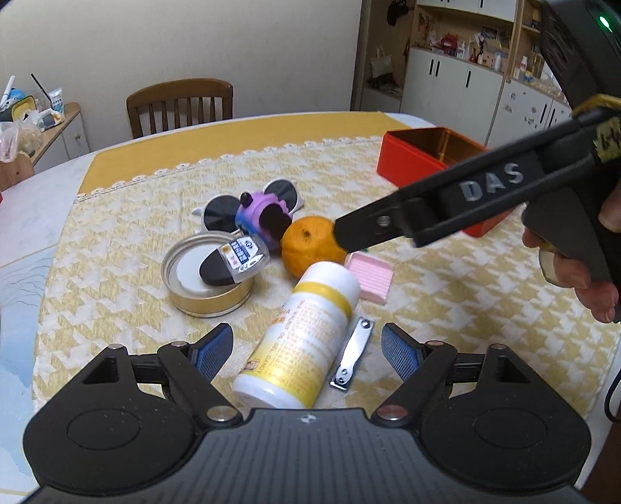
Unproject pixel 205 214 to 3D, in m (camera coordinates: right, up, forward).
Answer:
(-0.099, 0.043, 0.270)

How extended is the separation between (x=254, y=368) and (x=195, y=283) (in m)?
0.10

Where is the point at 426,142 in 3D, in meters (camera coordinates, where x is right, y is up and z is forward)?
(0.207, 0.203, 0.447)

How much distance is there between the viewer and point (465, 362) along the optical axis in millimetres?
81

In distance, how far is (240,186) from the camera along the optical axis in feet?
1.18

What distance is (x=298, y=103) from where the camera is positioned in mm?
1269

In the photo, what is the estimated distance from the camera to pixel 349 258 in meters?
0.27

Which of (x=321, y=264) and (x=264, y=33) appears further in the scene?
(x=264, y=33)

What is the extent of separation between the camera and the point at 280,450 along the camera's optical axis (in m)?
0.05

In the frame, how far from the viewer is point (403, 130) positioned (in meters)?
0.40

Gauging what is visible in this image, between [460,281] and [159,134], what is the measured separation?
0.59 m

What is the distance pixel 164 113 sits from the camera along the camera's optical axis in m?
0.98

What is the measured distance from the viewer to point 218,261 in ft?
0.70

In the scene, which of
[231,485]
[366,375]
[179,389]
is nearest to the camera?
[231,485]

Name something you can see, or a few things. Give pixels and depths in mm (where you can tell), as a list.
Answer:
- orange (311, 246): 217 mm
- metal nail clipper (352, 359): 191 mm
- yellow band (324, 293)

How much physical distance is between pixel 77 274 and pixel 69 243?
67 millimetres

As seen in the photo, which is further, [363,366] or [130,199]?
[130,199]

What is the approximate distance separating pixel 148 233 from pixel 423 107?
2684 mm
